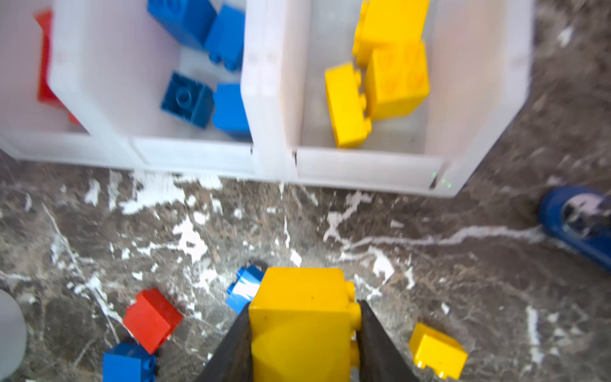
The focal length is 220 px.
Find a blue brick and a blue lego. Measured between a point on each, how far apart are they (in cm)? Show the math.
Blue brick: pixel (187, 100), depth ≈ 17.8 cm
Blue lego: pixel (185, 17), depth ≈ 15.9 cm
Difference in the image plane ≈ 5.1 cm
Depth difference = 17.8 − 15.9 = 1.9 cm
Distance = √(difference in the image plane² + depth difference²) = √(5.1² + 1.9²) = 5.4 cm
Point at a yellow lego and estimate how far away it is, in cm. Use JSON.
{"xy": [438, 352], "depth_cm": 15.4}
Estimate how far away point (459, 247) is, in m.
0.167
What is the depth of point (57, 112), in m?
0.207
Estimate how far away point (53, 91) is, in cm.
12.8
